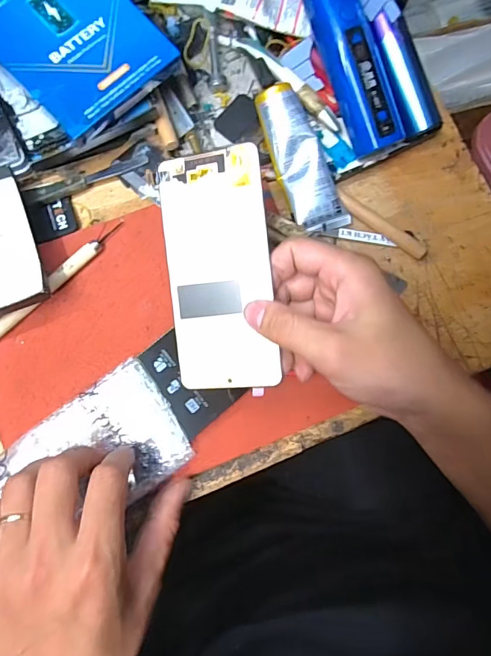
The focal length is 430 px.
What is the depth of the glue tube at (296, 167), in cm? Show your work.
Edges: (269, 87), (327, 230)
Real span ≈ 11.9 cm
Apparent span = √((327 - 269)² + (230 - 87)²) = 154 px
Distance from the camera = focal length · real span / apparent span = 430 · 11.9 / 154 = 33.2 cm
